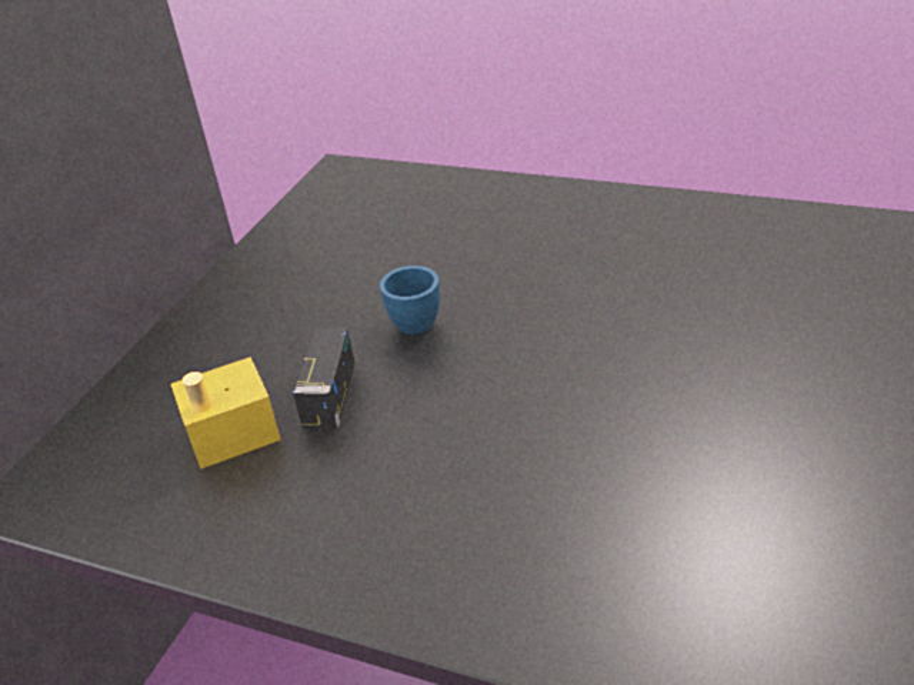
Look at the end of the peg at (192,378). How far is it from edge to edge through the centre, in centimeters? 1.9
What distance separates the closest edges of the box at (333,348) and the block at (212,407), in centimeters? 2.5
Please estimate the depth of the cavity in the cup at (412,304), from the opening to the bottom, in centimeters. 5.3
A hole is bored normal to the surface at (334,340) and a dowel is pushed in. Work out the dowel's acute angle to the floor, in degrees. 89
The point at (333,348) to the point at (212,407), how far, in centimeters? 14.5
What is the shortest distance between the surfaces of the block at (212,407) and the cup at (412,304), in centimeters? 16.9
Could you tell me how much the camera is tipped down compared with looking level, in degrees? 38
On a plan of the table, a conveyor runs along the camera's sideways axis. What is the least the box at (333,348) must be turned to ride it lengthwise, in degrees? 85
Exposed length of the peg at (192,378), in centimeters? 3.7
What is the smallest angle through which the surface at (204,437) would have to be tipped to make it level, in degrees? 90
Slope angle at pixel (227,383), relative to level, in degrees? 1
